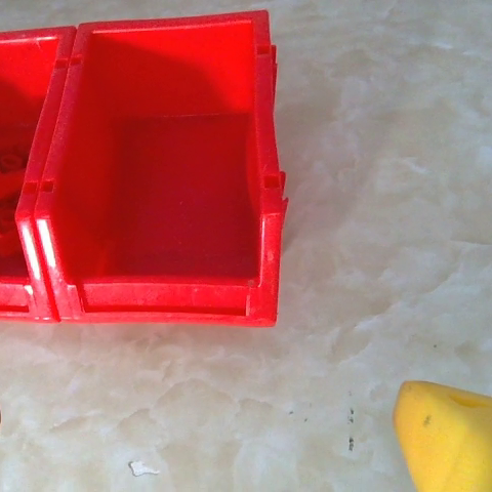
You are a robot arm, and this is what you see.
Say how far the tool tip is from the red tray @ (144, 212). Answer: Right now, the red tray @ (144, 212) is 8 inches from the gripper tips.
